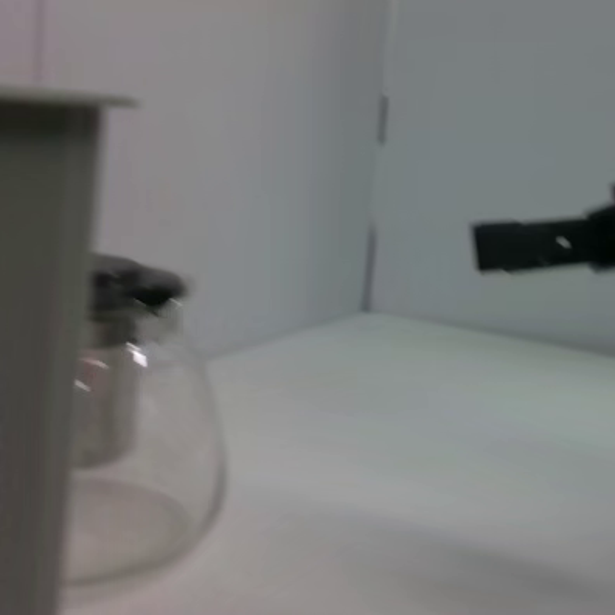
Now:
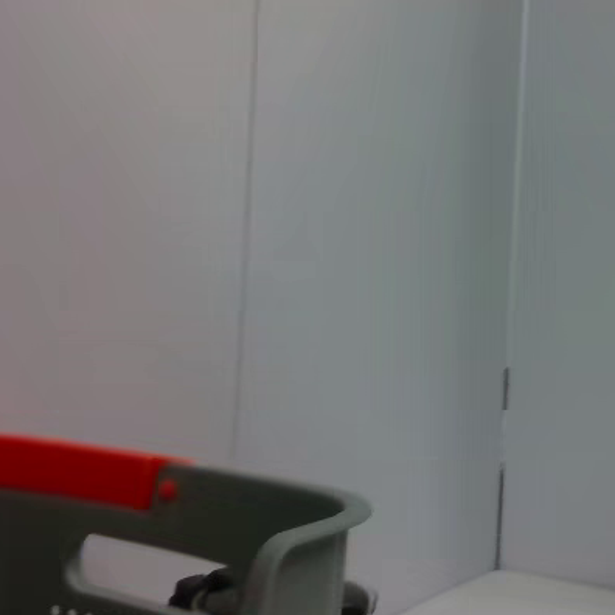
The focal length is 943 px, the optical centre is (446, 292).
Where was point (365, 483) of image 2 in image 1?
[212, 200]
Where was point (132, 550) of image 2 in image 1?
out of view
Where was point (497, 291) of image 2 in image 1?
[376, 3]
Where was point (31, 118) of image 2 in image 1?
out of view
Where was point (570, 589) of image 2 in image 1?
[440, 331]
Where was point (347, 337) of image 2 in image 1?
[185, 21]
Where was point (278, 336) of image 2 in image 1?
[92, 0]
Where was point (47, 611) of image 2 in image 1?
out of view
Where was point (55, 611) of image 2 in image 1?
out of view
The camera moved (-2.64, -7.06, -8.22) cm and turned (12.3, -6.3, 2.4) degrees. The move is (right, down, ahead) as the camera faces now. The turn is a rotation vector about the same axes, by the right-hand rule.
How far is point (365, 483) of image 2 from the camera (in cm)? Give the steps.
Same point in image 1: (212, 200)
Lens distortion: small
Without the rotation = (212, 200) rotated by (-12.3, 6.3, -2.4) degrees = (320, 411)
Parallax in y = 411 - 483 = -72 px
Pixels from centre = 411 - 292 = 119 px
Depth = (focal length · move down - pixels from centre · move ahead) / parallax = (943 · (-7.06) - 119 · (-8.22)) / (-72) = (-6657.58 - (-978.18)) / (-72) = -5679.4 / (-72) = 78.9 cm
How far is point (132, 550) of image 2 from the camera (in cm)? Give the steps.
Same point in image 1: out of view, so can't triangulate
Estimated depth ≈ 57.9 cm
